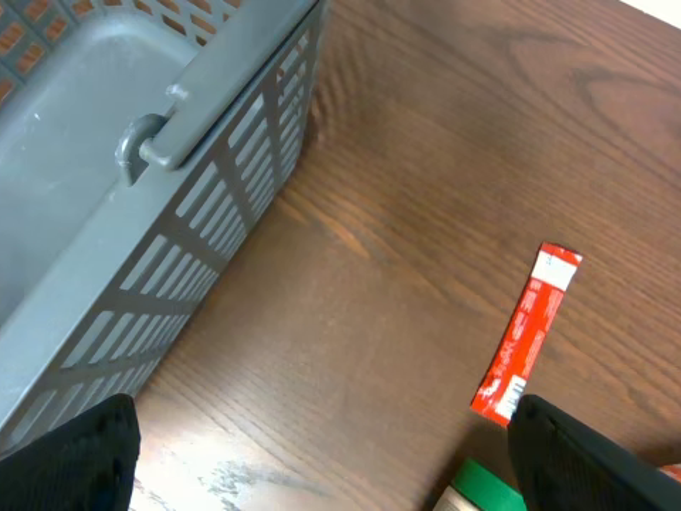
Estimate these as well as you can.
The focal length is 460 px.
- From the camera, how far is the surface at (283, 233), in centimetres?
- 40 cm
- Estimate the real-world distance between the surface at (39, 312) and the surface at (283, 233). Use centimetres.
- 28 cm
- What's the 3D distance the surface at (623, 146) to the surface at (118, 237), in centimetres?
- 45 cm
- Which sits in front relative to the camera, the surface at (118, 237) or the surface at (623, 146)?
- the surface at (118, 237)
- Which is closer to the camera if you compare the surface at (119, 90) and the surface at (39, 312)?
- the surface at (39, 312)
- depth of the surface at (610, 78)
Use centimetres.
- 45 cm
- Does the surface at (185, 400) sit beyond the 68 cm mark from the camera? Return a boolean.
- false
